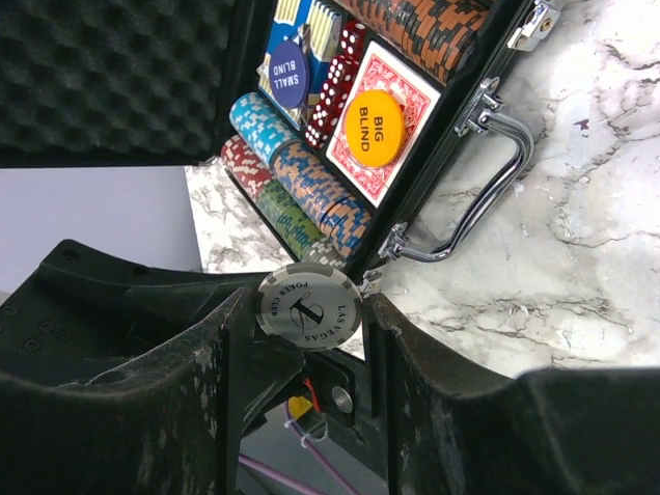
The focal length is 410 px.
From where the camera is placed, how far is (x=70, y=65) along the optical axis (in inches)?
12.26

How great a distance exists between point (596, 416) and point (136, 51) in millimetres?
381

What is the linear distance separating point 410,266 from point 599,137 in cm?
15.3

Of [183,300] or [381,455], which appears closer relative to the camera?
[183,300]

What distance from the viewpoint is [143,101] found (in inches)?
14.02

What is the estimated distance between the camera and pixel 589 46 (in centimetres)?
19.3

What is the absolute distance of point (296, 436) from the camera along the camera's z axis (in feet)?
1.753

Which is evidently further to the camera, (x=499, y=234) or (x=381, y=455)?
(x=381, y=455)

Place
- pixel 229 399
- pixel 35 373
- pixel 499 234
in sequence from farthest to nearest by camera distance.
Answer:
pixel 499 234 > pixel 35 373 > pixel 229 399

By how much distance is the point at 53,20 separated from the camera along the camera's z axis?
285mm

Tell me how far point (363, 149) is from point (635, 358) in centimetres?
19.7

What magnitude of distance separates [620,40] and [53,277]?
11.08 inches

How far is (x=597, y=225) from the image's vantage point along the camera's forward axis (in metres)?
0.211

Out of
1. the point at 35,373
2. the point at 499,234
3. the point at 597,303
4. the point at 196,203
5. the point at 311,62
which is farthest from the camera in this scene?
the point at 196,203

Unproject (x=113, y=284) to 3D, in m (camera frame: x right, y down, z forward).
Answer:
(-0.098, 0.017, 0.183)

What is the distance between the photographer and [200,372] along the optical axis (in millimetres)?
80

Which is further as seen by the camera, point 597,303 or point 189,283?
point 597,303

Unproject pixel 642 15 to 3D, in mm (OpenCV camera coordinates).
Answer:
(138, -102, 177)

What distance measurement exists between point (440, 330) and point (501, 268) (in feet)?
0.250

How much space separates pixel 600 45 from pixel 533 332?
0.533 feet

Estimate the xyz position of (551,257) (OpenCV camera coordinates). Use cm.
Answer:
(12.8, 0.6, 23.3)

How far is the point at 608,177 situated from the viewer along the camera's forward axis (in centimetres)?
20.2

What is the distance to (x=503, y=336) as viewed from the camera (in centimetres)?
27.0
